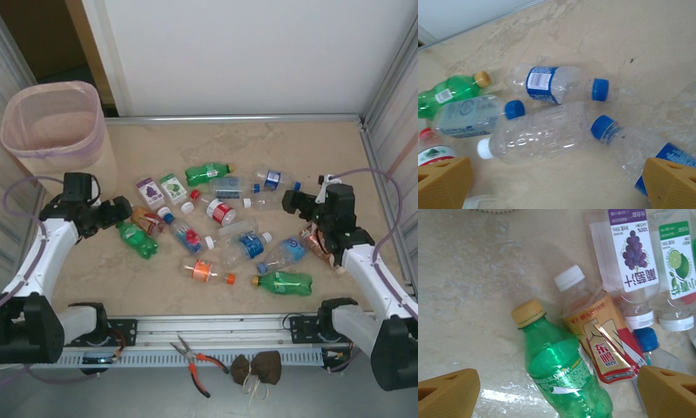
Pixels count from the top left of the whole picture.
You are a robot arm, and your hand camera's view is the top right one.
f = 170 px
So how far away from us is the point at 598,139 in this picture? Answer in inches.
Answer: 7.8 in.
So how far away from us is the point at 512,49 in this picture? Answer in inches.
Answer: 15.4 in.
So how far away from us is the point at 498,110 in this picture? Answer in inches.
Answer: 10.5 in.
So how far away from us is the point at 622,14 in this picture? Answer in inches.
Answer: 12.5 in.
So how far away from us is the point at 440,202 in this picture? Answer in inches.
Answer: 2.8 in.
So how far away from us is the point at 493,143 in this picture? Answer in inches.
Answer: 9.1 in.
